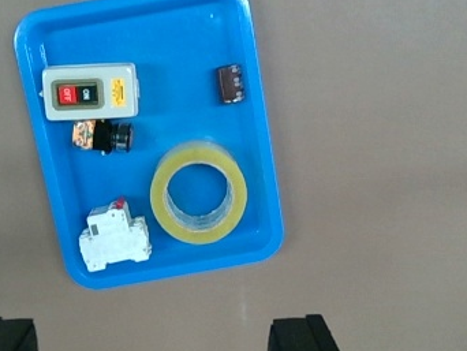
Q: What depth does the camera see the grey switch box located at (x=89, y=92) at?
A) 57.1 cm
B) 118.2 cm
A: A
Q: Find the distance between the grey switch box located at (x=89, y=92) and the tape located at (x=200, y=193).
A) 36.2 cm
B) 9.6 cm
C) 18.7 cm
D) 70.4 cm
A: C
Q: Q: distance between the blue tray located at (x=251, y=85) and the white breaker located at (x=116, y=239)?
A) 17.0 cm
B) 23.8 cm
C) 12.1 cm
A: B
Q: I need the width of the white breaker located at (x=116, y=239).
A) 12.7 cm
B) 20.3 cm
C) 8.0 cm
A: C
